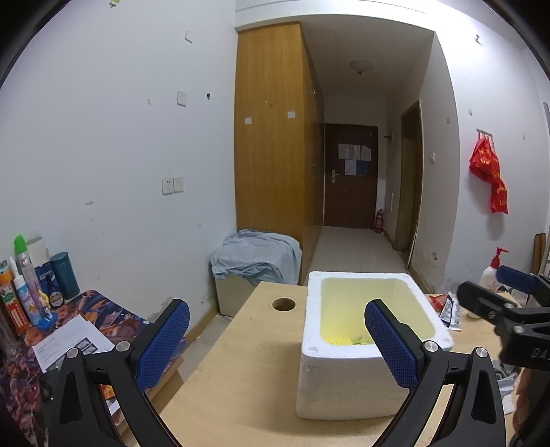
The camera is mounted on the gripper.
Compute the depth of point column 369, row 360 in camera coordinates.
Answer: Approx. 0.16 m.
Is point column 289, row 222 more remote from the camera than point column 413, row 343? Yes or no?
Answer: Yes.
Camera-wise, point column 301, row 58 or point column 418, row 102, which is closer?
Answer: Point column 301, row 58.
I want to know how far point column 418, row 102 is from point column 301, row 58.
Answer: Approx. 1.43 m.
